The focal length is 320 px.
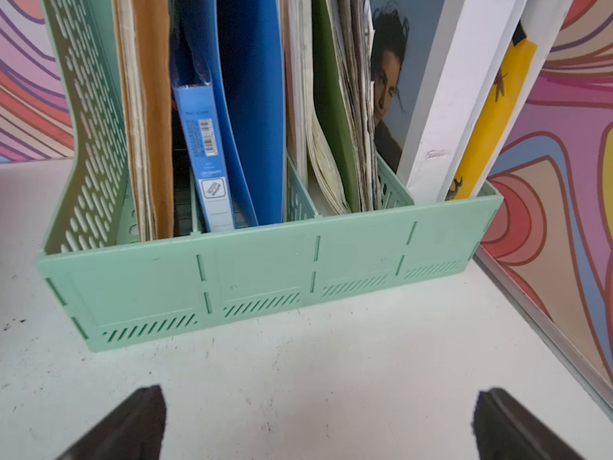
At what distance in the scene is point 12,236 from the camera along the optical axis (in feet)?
1.04

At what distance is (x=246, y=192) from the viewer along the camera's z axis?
233 mm

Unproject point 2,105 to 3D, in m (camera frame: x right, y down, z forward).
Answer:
(-0.353, -0.136, 0.396)

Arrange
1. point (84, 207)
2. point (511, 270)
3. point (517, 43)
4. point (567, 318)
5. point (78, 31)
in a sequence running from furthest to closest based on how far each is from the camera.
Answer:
point (511, 270) > point (567, 318) > point (78, 31) > point (84, 207) > point (517, 43)

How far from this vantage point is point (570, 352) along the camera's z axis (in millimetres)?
273

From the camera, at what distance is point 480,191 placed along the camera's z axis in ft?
0.90

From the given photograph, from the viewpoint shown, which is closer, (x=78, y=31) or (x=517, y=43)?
(x=517, y=43)

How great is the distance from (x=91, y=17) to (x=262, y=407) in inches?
14.02

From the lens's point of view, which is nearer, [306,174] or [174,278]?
[174,278]

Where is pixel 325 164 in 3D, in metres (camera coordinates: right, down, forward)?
(0.017, -0.053, 0.278)

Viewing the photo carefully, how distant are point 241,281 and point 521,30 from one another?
0.824ft

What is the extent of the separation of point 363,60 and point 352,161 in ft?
0.24

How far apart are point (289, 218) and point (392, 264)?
0.321 ft

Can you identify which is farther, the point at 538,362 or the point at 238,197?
the point at 538,362

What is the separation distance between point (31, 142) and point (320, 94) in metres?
0.40

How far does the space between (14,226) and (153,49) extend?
27.8 centimetres

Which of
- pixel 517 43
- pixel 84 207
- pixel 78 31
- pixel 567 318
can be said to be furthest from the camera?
pixel 567 318

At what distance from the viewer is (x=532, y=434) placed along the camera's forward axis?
73 millimetres

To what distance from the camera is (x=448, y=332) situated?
0.28 m

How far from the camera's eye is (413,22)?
0.23 meters

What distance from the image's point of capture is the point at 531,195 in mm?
342

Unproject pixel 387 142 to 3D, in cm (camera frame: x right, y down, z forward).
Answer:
(7.6, -7.7, 29.5)

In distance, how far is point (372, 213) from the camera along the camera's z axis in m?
0.23
